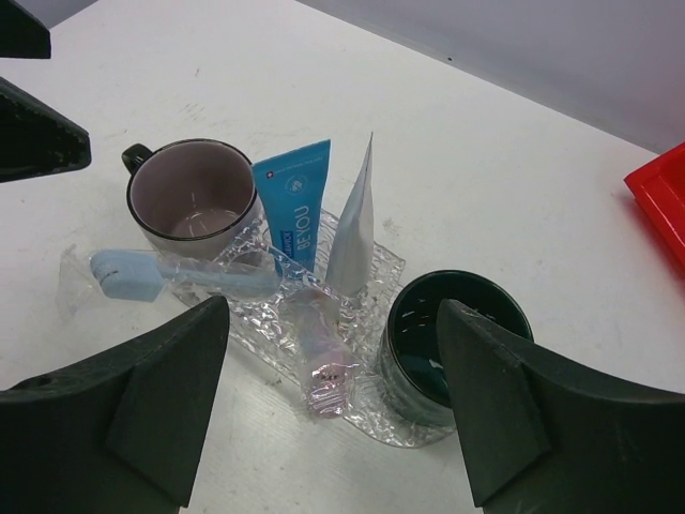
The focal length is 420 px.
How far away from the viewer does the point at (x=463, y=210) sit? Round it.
41 cm

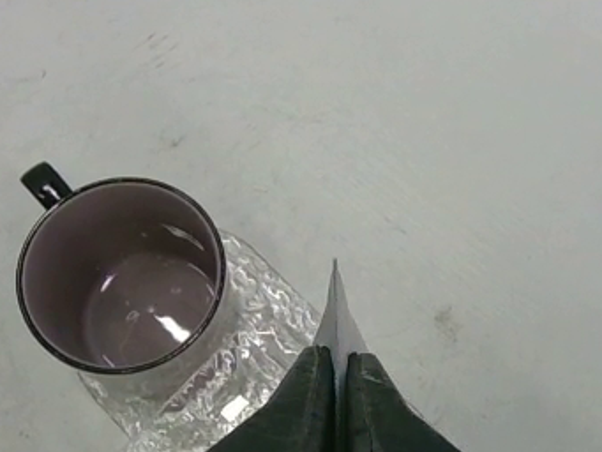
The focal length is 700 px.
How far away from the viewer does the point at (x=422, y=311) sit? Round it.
39 cm

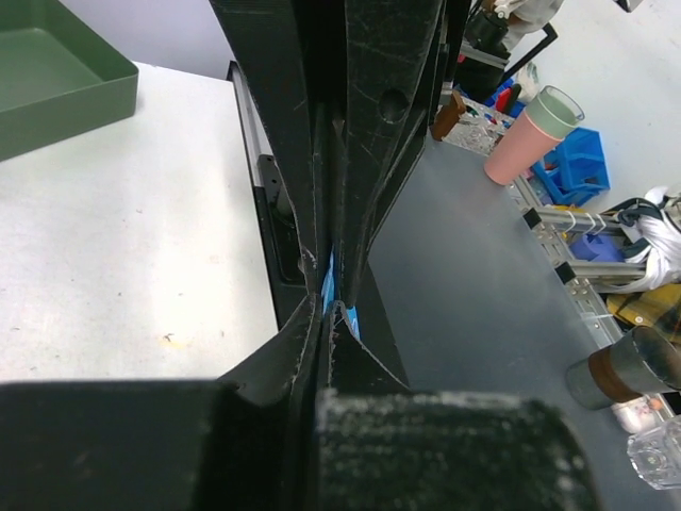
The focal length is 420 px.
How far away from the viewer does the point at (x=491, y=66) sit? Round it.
130 cm

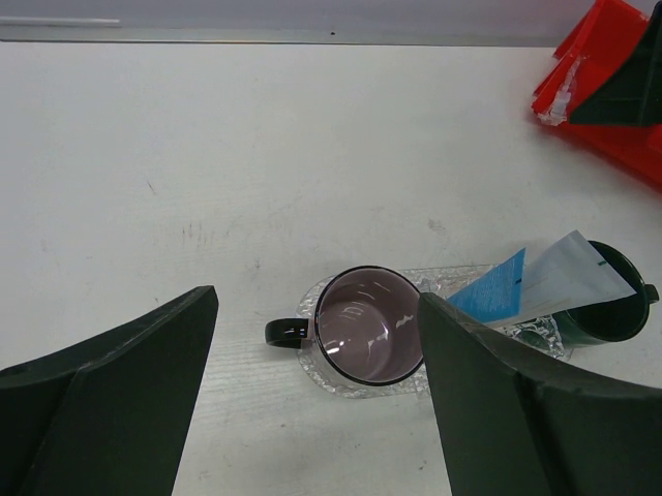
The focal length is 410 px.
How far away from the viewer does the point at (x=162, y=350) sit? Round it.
10 cm

